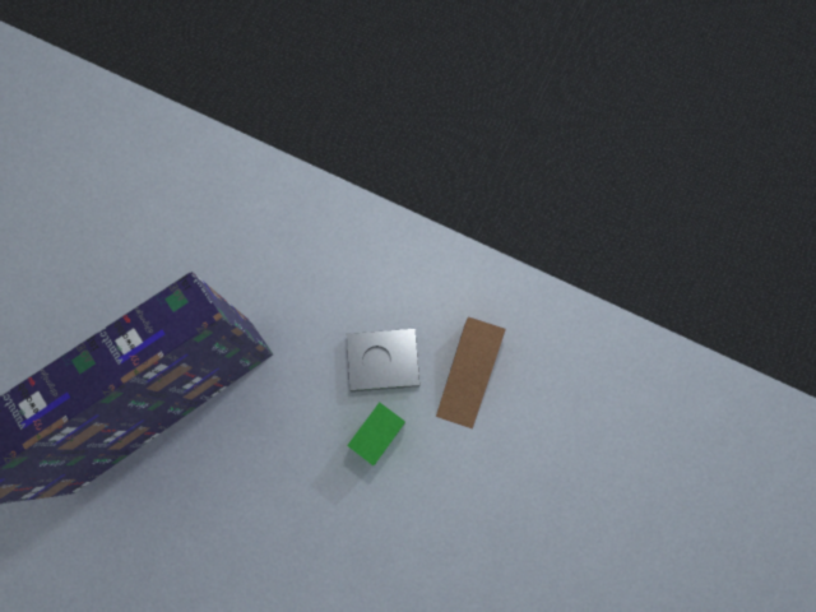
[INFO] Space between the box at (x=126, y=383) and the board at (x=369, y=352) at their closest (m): 0.082
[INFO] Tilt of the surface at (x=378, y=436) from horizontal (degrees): 0
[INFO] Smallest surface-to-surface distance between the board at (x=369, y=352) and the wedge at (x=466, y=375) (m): 0.026
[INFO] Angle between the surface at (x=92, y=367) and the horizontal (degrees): 0
